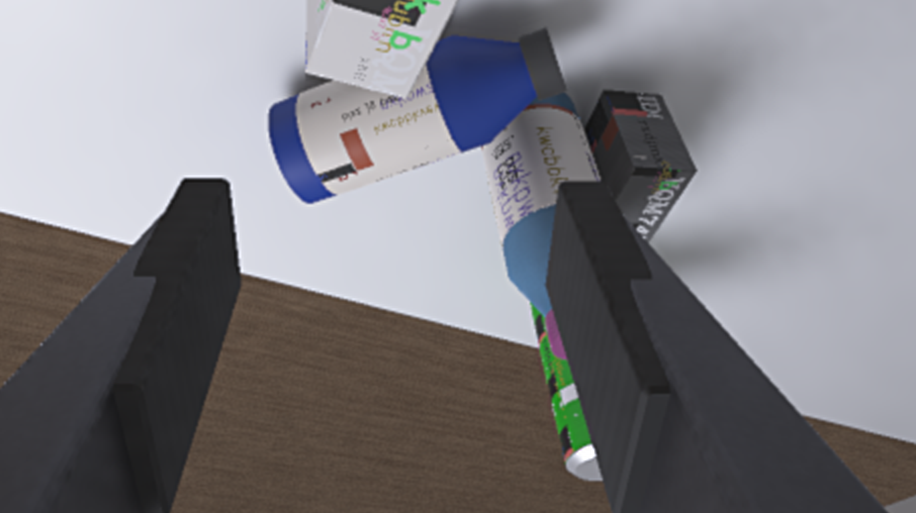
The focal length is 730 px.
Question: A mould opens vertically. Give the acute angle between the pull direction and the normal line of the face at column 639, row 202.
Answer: 0 deg

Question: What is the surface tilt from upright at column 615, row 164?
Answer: 0 deg

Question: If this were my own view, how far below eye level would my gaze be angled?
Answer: 36 deg

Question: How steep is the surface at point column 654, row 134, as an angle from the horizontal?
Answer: 90 deg

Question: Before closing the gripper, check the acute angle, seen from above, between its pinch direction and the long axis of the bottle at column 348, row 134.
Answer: 23 deg

